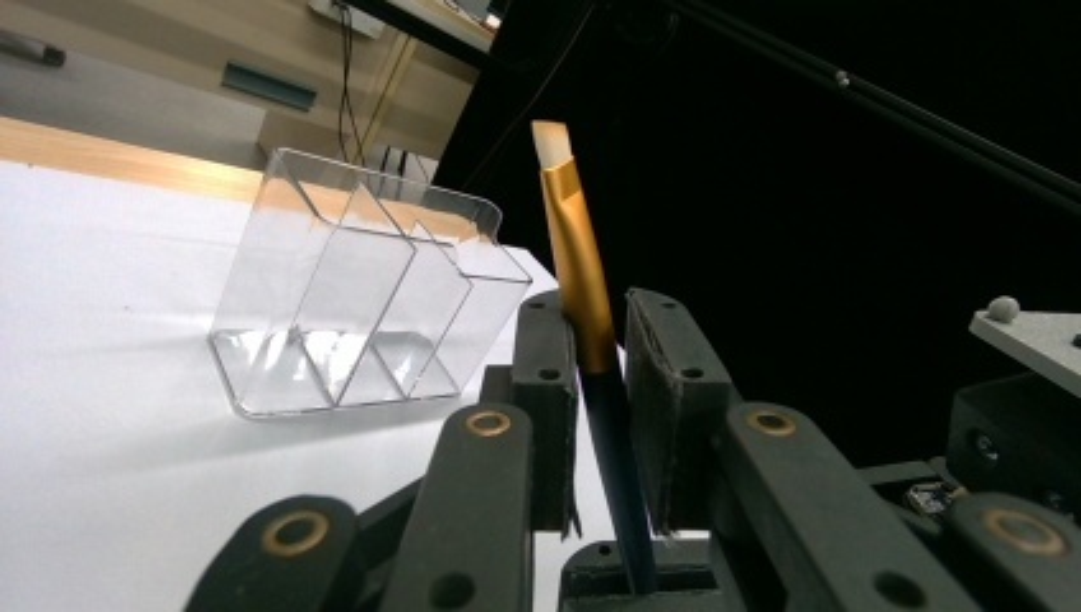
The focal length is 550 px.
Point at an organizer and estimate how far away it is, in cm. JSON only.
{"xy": [376, 286], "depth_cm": 22.6}
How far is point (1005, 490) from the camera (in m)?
0.141
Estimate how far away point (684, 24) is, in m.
1.119
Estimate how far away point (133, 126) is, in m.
1.484
